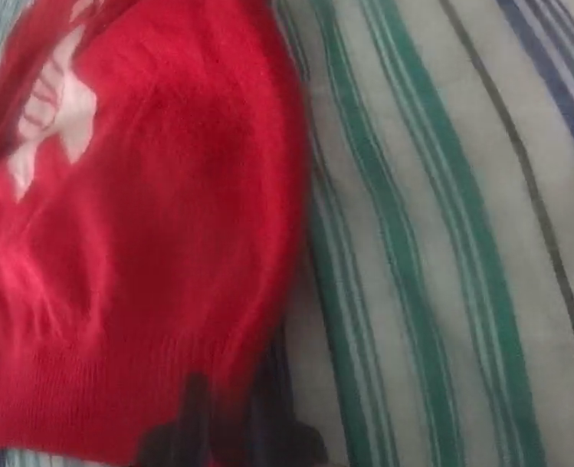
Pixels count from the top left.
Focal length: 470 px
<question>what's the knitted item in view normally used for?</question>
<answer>Wearing to keep warm</answer>
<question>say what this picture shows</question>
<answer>A red knitted garment with a white design lies on striped fabric, with dark gripper fingers at the bottom edge.</answer>
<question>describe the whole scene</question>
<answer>A red knit garment with a ribbed hem and a white design fills the left side of the view. It lies on a pale cloth with green, grey and blue stripes, which shows on the right. Dark, blurry gripper fingers reach in at the bottom, near the garment's edge.</answer>
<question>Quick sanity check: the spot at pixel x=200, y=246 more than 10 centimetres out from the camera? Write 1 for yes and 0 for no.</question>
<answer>1</answer>
